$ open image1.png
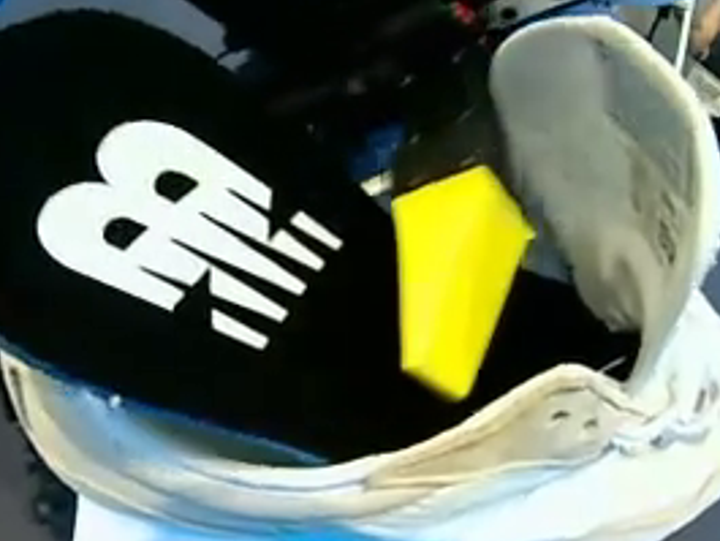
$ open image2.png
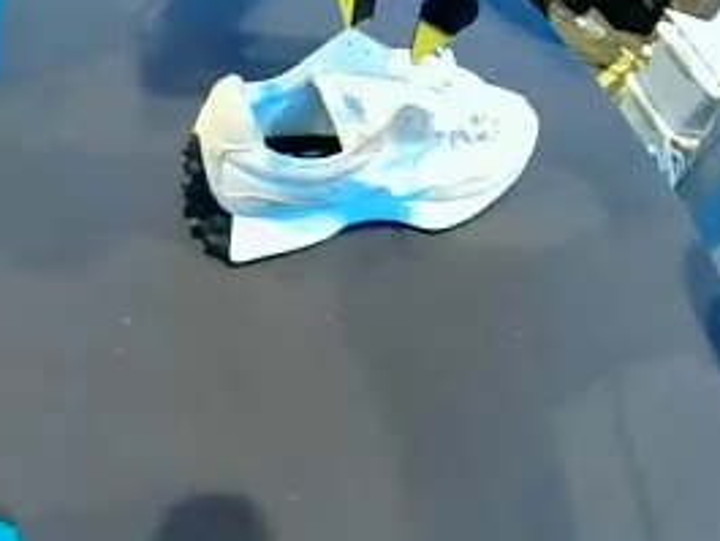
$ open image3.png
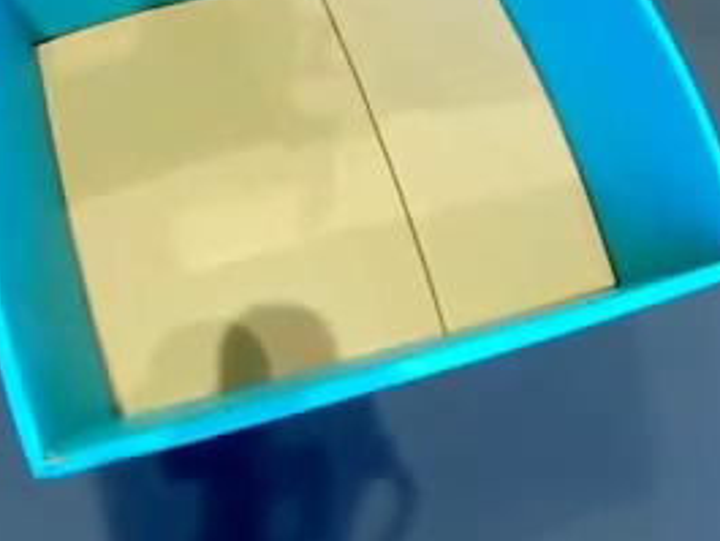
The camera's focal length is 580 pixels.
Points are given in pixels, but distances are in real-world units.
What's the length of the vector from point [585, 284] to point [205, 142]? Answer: 27.7 cm
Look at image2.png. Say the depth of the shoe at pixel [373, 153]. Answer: 36.0 cm
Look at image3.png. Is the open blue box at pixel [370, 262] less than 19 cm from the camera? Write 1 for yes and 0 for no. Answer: 0
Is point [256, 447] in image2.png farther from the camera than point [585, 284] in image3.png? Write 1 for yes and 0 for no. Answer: 0
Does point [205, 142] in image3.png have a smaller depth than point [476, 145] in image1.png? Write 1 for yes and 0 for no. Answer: 0
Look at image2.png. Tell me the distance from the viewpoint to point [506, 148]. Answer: 43.2 cm
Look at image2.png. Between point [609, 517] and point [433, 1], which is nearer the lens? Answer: Point [433, 1]
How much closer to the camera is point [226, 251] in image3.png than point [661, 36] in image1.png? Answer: 116.3 cm
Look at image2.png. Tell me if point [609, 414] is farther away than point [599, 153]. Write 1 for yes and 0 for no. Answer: 0
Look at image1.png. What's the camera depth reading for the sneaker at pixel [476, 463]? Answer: 10.8 cm
